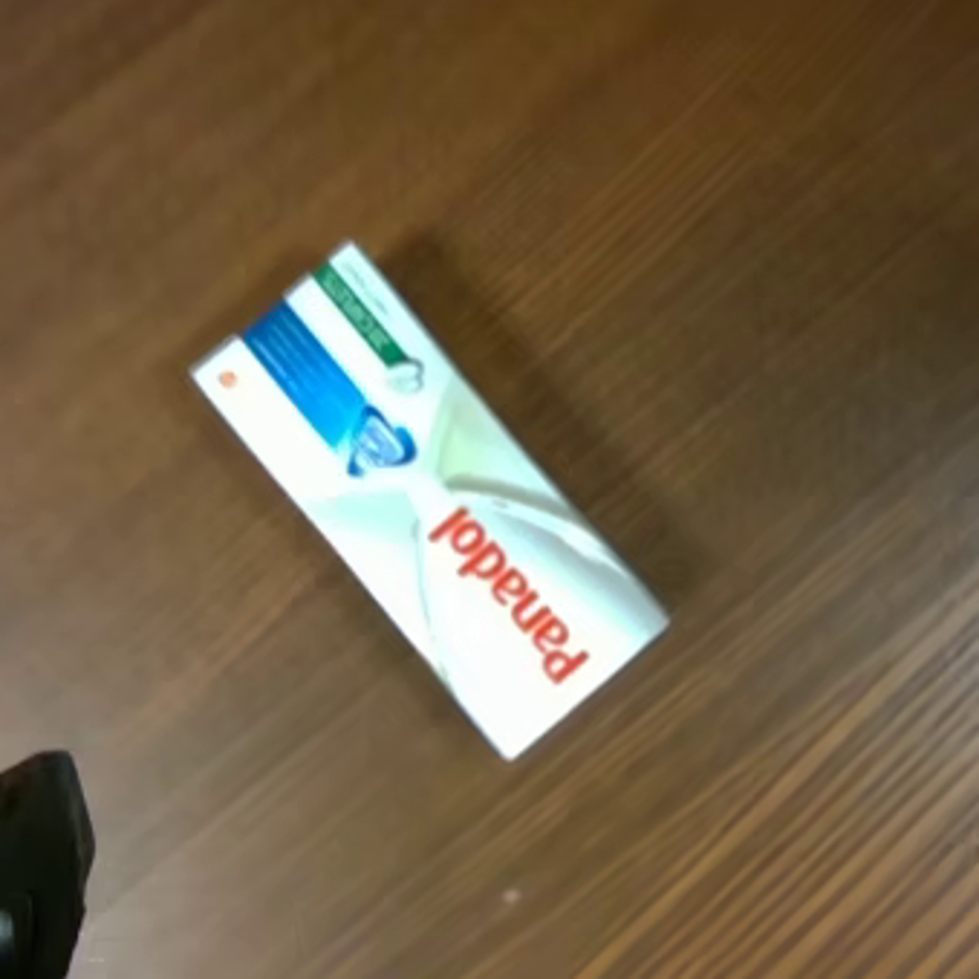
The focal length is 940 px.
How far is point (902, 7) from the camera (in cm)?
26.6
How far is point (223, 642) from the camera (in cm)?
24.3
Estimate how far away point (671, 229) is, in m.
0.26
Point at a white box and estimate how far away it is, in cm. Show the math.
Pixel: (475, 553)
Edge pixels: (272, 310), (590, 691)
Apparent size = √((590 − 272)² + (691 − 310)²) = 496 px
Actual size ≈ 11.9 cm
Distance from the camera = focal length × actual size ÷ apparent size = 940 × 11.9 ÷ 496 = 22.6 cm
